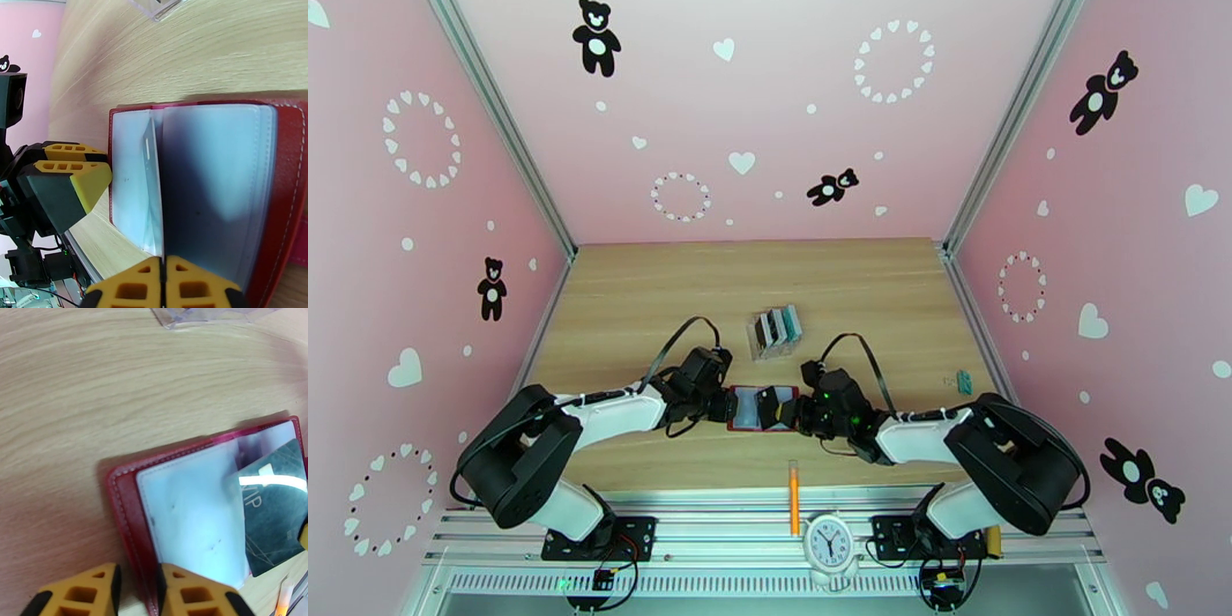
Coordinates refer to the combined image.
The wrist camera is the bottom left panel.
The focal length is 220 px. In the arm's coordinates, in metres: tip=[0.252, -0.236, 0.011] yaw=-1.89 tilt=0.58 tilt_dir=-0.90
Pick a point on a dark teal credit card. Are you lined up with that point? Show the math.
Dark teal credit card: at (275, 510)
Spot straight below the gripper: (139, 569)
Gap right in the image ≈ 0.084 m
Gap up in the image ≈ 0.022 m
Image right, in the arm's axes = (cos(yaw), sin(yaw)) = (cos(-1.89), sin(-1.89)) = (-0.314, -0.949)
Image up, in the arm's axes = (-sin(yaw), cos(yaw)) = (0.949, -0.314)
Move = gap right * image right + gap up * image up = 0.084 * (-0.314, -0.949) + 0.022 * (0.949, -0.314) = (-0.005, -0.087) m
New position = tip + move = (0.252, -0.236) + (-0.005, -0.087) = (0.247, -0.323) m
Distance to move = sqrt((-0.005)^2 + (-0.087)^2) = 0.087 m
Lined up (within 0.02 m)? 0.087 >= 0.02, so no
